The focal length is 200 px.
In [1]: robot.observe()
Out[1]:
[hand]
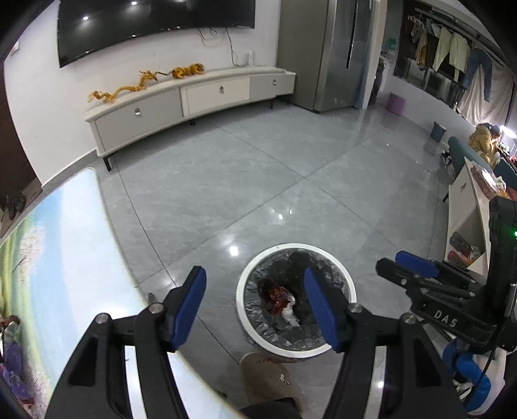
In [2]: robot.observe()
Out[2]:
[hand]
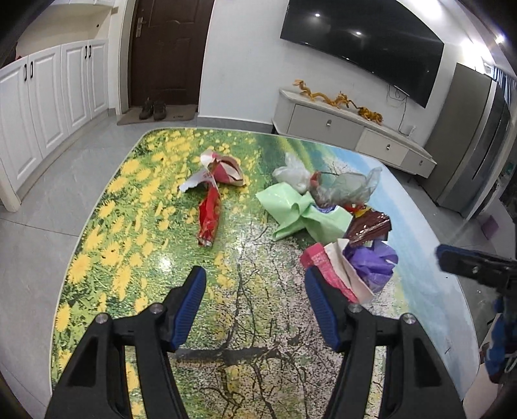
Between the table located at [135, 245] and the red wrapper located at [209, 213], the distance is 3.3 in.
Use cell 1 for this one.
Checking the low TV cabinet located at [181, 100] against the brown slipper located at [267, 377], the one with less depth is the brown slipper.
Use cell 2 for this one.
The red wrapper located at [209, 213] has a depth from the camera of 7.0 in.
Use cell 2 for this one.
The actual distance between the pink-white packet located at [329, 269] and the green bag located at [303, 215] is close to 2.5 in.
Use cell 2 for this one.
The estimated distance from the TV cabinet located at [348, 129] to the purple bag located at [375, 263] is 56.2 in.
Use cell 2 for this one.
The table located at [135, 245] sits 6.8 in from the camera.
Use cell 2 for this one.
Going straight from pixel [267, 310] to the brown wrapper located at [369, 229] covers 4.6 in.
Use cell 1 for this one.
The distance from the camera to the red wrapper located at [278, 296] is 18.2 in.
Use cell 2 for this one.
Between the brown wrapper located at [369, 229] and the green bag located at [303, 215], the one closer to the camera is the brown wrapper.
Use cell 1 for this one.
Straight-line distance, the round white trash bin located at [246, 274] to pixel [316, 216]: 21.8 in.
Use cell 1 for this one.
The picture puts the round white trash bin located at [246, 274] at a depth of 15.1 in.
